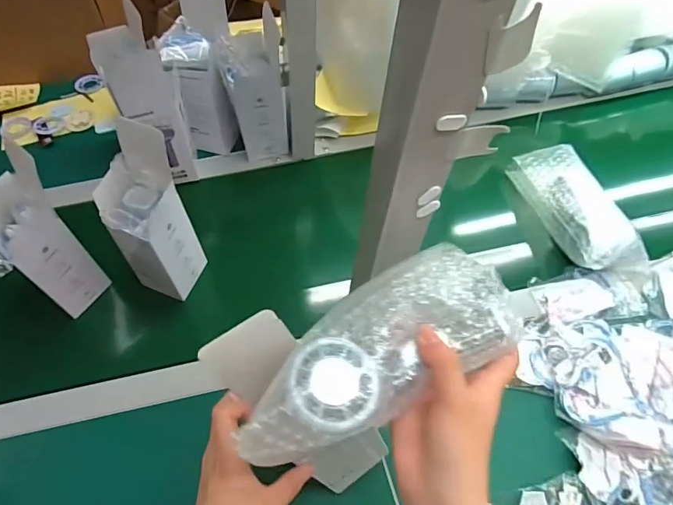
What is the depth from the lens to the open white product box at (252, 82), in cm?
66.6
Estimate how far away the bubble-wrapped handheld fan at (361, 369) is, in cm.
29.0
